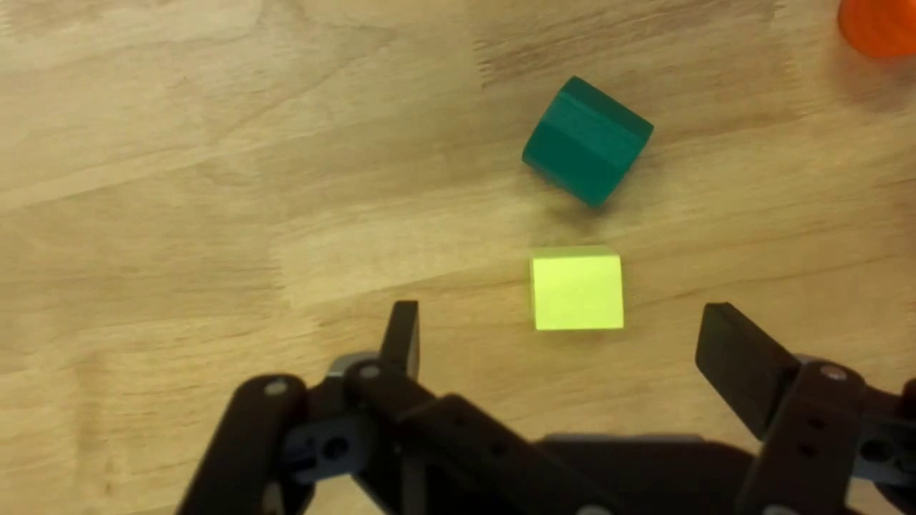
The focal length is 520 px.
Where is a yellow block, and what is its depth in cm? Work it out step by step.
Location: (578, 291)
Endpoints: (531, 289), (622, 286)
Apparent span = √((622 - 531)² + (289 - 286)²) = 91 px
Actual span ≈ 3.5 cm
Depth = focal length × actual span / apparent span = 520 × 3.5 / 91 = 20.0 cm
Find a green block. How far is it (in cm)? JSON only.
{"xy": [589, 143], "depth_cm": 19.7}
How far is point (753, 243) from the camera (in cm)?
22.9
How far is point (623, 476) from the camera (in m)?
0.09
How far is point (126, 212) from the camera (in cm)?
25.0
